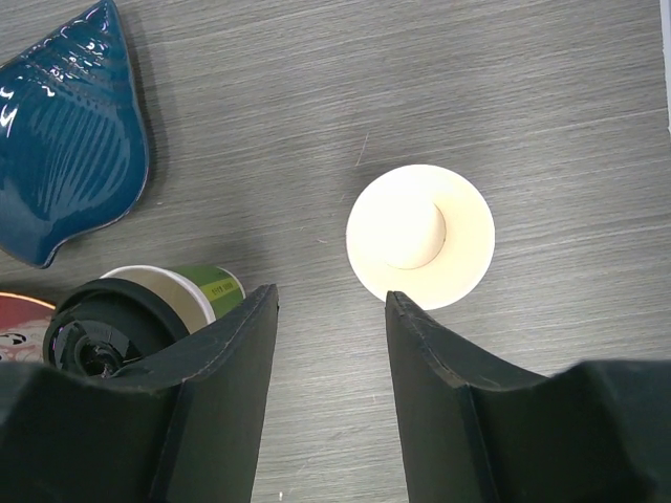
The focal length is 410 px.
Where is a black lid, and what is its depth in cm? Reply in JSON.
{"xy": [112, 322], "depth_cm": 20.9}
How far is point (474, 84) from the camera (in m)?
0.322
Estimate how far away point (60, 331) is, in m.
0.214
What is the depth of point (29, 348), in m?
0.290
